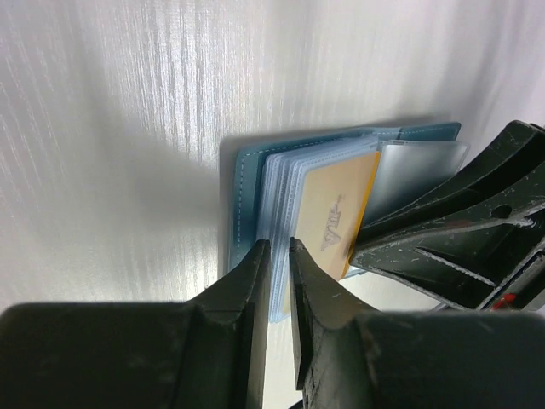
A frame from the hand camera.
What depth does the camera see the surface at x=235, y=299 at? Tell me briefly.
8.2 centimetres from the camera.
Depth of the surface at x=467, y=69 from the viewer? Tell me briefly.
I'd say 20.1 centimetres.
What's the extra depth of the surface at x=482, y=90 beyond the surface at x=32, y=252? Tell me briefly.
The surface at x=482, y=90 is 11.7 centimetres farther back.
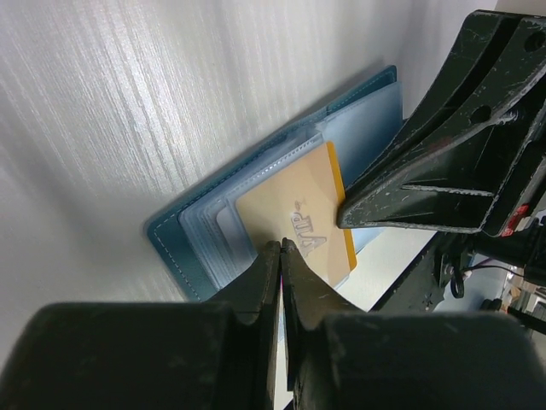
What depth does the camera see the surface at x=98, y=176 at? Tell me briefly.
10.4 centimetres from the camera.
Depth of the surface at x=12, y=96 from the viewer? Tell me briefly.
I'd say 8.4 centimetres.
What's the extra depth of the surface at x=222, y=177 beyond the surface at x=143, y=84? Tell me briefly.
The surface at x=222, y=177 is 3.1 centimetres farther back.
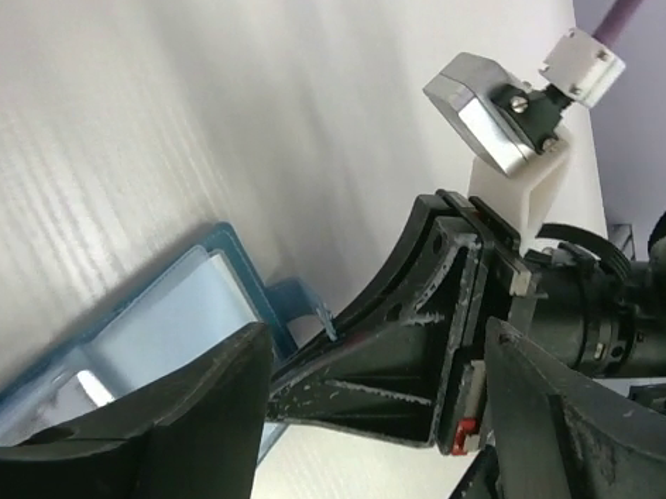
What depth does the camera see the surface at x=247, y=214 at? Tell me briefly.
25.4 centimetres from the camera.
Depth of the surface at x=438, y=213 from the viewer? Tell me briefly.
I'd say 22.8 centimetres.
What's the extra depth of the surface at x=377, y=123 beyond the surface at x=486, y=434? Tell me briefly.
The surface at x=377, y=123 is 9.1 centimetres farther back.
